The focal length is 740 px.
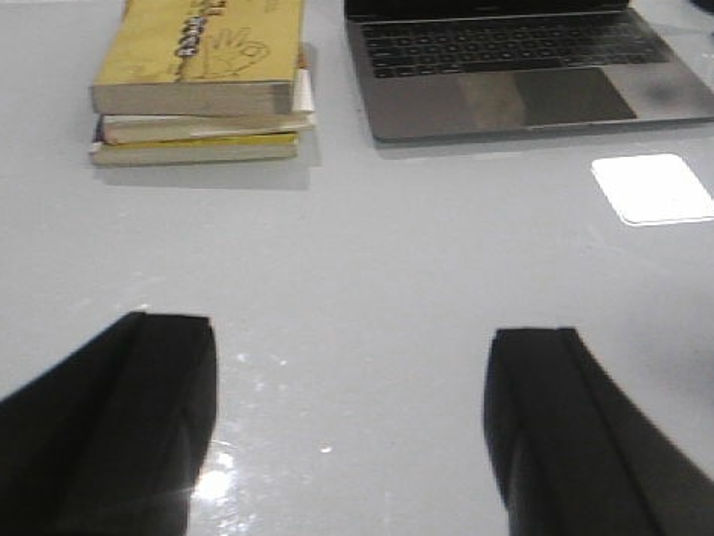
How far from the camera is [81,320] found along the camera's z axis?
1.497 feet

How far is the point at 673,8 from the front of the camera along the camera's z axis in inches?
30.74

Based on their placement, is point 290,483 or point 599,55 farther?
point 599,55

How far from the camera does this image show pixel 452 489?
0.38m

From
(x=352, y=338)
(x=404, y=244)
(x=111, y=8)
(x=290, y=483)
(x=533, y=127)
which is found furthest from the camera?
(x=111, y=8)

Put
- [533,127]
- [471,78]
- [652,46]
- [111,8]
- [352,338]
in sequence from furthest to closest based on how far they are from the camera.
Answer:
[111,8] → [652,46] → [471,78] → [533,127] → [352,338]

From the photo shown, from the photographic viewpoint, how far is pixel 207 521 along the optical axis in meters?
0.37

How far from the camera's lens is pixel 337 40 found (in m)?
0.71

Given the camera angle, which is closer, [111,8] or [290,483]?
[290,483]

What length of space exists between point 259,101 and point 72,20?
30.6 cm

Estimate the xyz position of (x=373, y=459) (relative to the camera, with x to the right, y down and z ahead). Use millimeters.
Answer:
(9, 97, 395)

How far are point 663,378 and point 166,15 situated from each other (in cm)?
46.0

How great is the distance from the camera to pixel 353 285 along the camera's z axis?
48.0 cm

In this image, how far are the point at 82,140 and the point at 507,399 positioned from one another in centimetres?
55.2

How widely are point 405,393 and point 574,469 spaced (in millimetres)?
343

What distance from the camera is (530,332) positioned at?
112mm

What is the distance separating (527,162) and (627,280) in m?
0.13

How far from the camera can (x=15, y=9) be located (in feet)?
2.42

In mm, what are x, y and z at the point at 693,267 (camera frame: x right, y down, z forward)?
(223, -1, 499)

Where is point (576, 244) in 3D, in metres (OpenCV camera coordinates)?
(0.150, -0.016, 0.512)

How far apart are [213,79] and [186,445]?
0.47 metres

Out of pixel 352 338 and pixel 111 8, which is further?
pixel 111 8

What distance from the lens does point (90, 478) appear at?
8.2 cm
